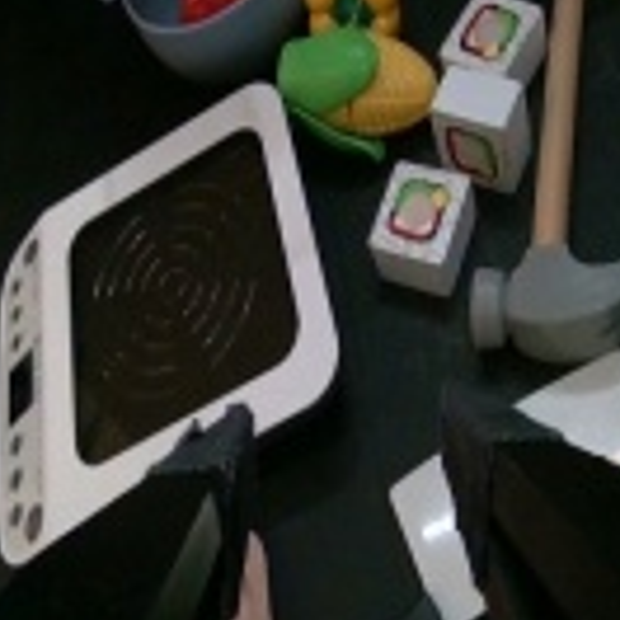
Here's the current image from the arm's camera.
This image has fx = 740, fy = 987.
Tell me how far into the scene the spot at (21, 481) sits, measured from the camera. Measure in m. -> 0.357m.
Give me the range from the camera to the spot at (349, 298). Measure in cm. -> 36.2cm.
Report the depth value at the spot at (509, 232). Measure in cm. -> 34.3cm.
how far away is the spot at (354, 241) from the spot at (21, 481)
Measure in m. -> 0.186m.
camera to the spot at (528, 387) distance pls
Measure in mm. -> 308mm.
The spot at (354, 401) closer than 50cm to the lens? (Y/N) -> Y.
